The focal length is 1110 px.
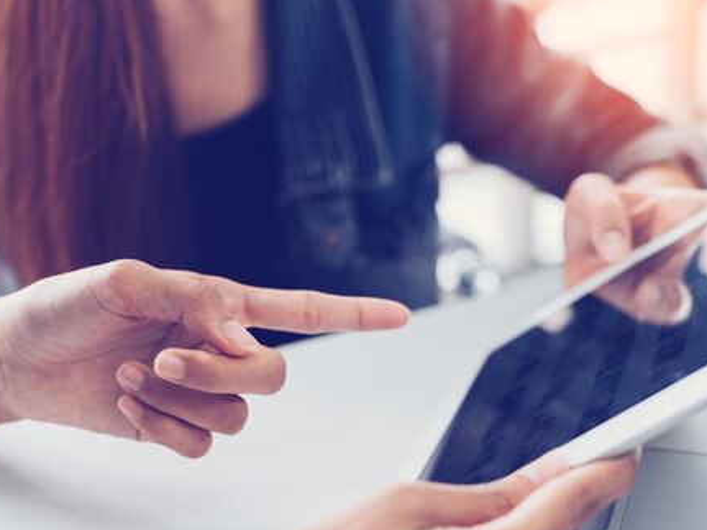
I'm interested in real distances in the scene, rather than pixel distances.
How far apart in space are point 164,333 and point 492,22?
58 centimetres

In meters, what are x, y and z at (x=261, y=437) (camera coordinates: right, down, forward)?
(-0.06, 0.11, 0.70)

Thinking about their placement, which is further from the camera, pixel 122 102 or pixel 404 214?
pixel 404 214

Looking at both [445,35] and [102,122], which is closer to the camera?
[102,122]

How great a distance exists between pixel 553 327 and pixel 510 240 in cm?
171

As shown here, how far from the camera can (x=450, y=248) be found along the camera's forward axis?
2043 millimetres

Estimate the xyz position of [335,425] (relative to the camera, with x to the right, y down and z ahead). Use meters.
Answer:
(-0.01, 0.10, 0.71)

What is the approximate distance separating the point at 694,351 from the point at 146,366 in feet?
0.96

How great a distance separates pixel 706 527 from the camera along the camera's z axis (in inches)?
21.6

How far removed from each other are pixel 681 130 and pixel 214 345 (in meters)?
0.55

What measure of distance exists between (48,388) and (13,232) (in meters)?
0.30

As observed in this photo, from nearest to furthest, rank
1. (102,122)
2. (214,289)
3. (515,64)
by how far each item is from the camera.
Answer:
1. (214,289)
2. (102,122)
3. (515,64)

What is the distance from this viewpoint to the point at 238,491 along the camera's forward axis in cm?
65

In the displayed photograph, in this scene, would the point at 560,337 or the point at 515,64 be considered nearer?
the point at 560,337

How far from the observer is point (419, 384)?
75 centimetres

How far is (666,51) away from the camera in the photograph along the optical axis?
2.60 meters

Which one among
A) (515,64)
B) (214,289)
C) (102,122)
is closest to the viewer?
(214,289)

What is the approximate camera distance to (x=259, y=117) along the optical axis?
3.29 feet

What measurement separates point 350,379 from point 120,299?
24 cm

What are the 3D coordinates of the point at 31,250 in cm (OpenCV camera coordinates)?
(-26, -1, 90)

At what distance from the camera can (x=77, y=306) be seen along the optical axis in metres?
0.58

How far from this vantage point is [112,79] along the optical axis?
88 cm

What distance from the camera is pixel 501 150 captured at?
108 centimetres
